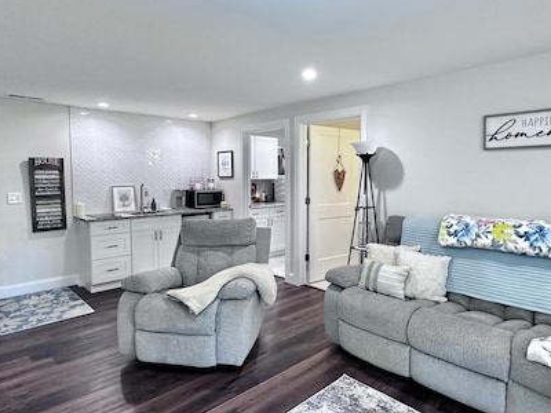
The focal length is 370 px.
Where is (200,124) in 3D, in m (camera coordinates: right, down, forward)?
(-1.20, -1.36, 6.05)

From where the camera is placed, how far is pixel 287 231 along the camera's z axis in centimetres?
485

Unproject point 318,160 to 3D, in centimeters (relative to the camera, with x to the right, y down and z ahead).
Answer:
(59, -61, 473)

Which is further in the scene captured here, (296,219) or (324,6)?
(296,219)

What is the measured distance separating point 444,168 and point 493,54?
1.02 metres

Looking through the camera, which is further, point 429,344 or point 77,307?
point 77,307

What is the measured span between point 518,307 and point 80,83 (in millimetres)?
4233

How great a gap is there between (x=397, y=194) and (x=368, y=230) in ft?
1.73

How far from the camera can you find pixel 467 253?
276 cm

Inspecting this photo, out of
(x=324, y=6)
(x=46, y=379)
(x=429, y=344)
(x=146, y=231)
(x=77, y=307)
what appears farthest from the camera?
(x=146, y=231)

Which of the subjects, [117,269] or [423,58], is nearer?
[423,58]

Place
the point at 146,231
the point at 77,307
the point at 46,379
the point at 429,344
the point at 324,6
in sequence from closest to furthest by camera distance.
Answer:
the point at 324,6
the point at 429,344
the point at 46,379
the point at 77,307
the point at 146,231

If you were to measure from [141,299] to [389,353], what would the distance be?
1.85m

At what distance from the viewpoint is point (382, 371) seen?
2.70m

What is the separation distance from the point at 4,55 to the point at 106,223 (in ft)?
7.47

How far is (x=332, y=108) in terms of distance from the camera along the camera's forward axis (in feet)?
13.6

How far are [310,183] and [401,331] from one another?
97.8 inches

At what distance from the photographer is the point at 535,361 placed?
6.05ft

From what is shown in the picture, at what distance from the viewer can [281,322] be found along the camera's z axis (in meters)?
3.60

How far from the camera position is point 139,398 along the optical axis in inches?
96.8

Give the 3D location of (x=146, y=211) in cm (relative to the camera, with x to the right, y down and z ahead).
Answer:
(-184, 6, 545)

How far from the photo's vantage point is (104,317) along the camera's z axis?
12.8ft

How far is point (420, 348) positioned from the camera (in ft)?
7.72
